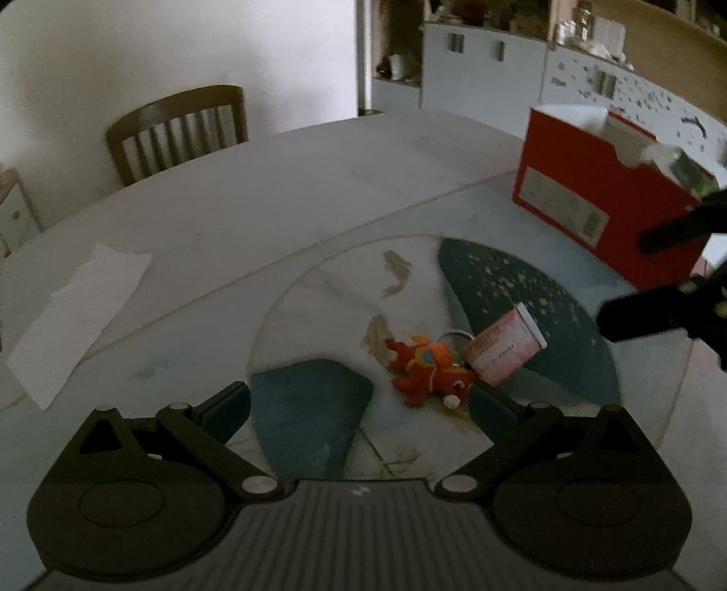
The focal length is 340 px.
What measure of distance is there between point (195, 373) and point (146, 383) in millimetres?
37

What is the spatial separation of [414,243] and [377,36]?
303.0 cm

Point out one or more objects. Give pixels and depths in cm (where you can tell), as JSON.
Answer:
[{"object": "chair", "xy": [177, 132], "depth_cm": 88.9}, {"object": "pink pouch", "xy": [502, 353], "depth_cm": 17.5}, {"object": "red plush toy", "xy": [427, 368], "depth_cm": 18.0}, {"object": "green packet", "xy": [691, 168]}, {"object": "round glass turntable", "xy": [318, 282]}, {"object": "white paper strip", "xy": [77, 318], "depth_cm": 22.0}]

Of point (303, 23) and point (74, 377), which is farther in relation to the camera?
point (303, 23)

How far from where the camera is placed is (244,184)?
357 millimetres

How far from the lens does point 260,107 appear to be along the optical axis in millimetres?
1009

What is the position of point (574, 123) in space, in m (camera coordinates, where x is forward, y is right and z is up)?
(0.321, 0.268, 0.226)

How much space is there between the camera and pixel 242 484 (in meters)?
0.060

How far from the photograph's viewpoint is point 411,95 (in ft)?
7.733

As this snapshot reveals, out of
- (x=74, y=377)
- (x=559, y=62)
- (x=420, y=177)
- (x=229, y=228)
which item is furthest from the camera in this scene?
(x=559, y=62)

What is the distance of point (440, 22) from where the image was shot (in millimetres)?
1765

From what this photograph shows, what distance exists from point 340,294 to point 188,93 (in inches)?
38.48

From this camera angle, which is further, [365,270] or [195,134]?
[195,134]

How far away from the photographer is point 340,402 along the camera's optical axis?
181 millimetres

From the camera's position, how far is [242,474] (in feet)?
0.211

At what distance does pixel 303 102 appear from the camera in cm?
109.2

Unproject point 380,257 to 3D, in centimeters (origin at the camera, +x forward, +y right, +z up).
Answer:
(26.5, 1.6, 3.7)

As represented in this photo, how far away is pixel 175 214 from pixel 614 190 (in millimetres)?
433
